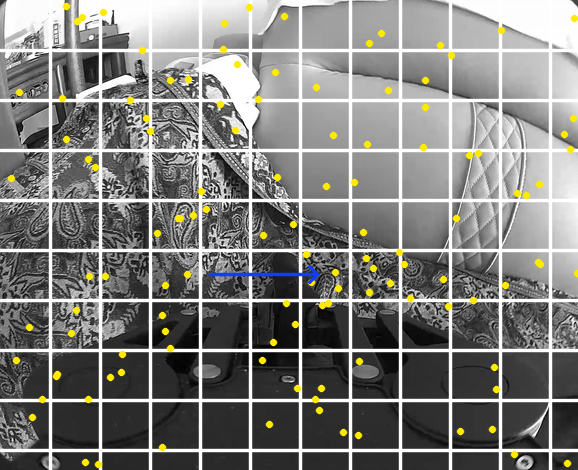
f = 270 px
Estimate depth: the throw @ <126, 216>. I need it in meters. 0.240 meters.
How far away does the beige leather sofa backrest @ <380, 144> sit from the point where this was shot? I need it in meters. 0.318 meters.
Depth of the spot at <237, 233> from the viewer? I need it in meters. 0.340 meters.
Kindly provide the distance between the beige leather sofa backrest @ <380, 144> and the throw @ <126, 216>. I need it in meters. 0.307 meters.
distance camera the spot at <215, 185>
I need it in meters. 0.322 meters.
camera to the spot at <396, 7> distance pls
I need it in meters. 0.253 meters.
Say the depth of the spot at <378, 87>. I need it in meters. 0.313 meters.
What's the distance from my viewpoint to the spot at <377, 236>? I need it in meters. 0.352 meters.
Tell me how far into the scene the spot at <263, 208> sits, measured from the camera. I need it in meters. 0.367 meters.
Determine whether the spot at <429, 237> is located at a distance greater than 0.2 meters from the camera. Yes.
